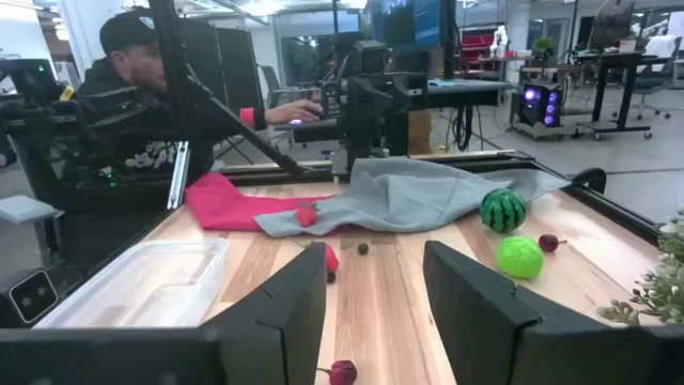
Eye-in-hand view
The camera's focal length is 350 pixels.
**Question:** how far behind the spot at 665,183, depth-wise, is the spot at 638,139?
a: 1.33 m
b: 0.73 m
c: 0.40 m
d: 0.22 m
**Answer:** a

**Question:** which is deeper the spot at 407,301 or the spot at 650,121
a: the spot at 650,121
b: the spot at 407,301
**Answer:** a

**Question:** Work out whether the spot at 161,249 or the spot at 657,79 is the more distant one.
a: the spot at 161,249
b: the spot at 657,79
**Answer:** b

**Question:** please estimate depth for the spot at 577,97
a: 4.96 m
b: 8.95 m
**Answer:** a

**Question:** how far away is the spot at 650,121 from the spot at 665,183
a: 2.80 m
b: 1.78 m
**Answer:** a

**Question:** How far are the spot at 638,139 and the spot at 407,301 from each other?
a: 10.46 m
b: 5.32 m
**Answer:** b

